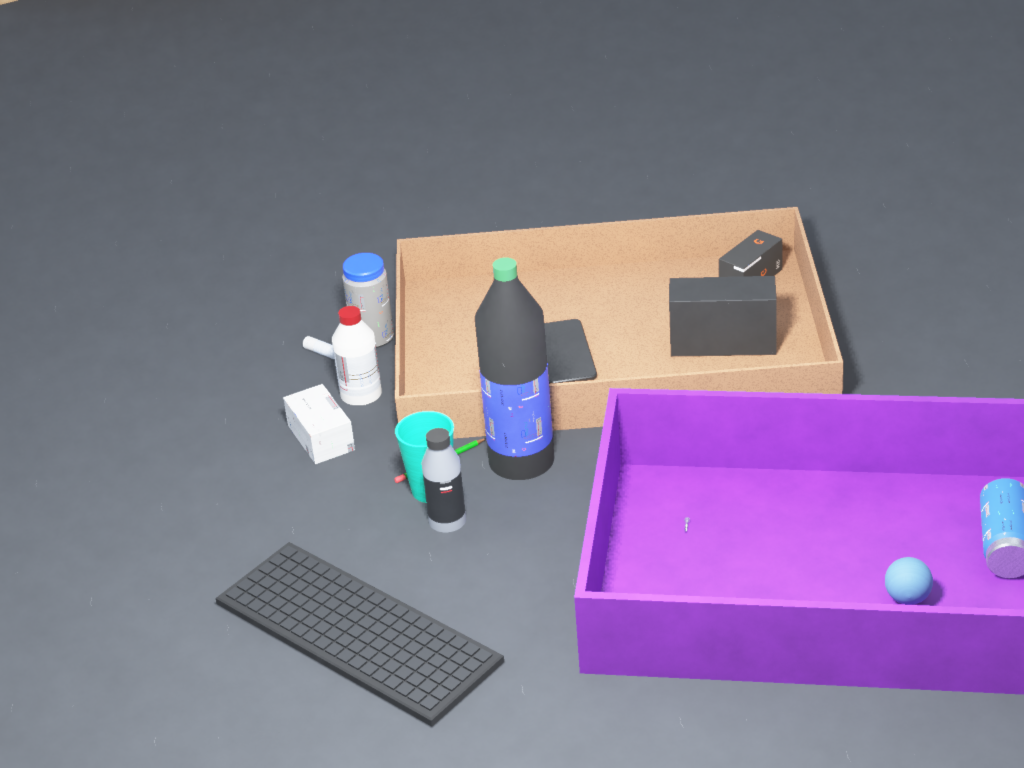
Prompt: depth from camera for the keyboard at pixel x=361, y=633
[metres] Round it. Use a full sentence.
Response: The keyboard at pixel x=361, y=633 appears at a camera distance of 2.5 m.

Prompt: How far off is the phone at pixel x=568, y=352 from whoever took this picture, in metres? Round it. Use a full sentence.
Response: The phone at pixel x=568, y=352 appears at a camera distance of 2.9 m.

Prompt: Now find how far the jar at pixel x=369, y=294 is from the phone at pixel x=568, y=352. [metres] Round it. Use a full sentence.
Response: Between the phone at pixel x=568, y=352 and the jar at pixel x=369, y=294, the distance is 0.3 m.

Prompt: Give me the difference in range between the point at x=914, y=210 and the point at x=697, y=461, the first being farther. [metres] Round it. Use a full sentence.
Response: Subtracting the depth of the point at x=697, y=461 from that of the point at x=914, y=210 gives 0.5 m.

